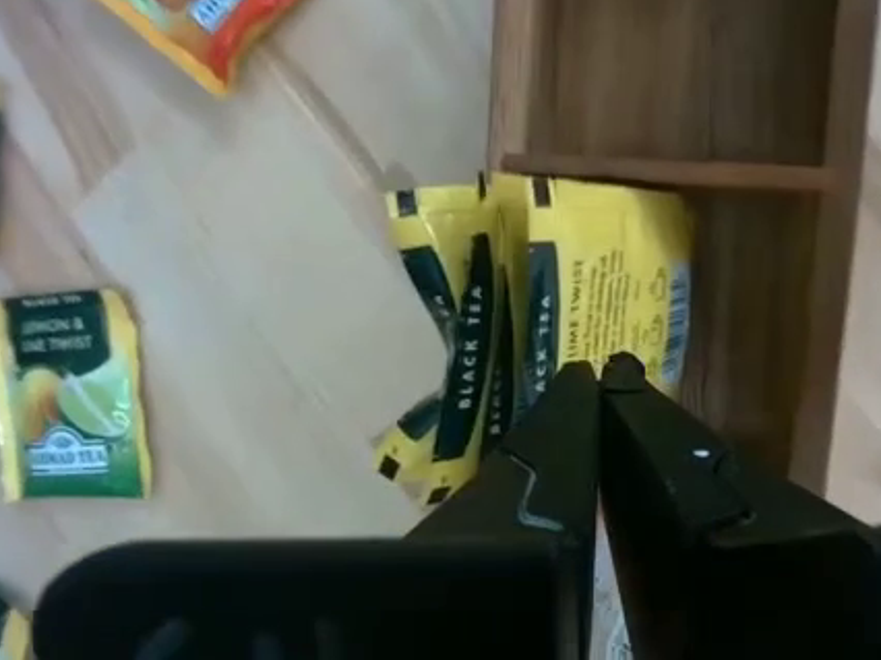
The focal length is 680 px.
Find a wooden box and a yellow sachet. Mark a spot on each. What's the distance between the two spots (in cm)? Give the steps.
Wooden box: at (685, 21), depth ≈ 17.7 cm
Yellow sachet: at (56, 338), depth ≈ 24.0 cm
Difference across the image ≈ 23.0 cm
Depth difference = 24.0 − 17.7 = 6.3 cm
Straight-line distance = √(difference across the image² + depth difference²) = √(23.0² + 6.3²) = 23.8 cm
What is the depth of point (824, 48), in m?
0.172
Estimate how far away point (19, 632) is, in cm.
26.1
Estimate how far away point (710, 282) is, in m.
0.185
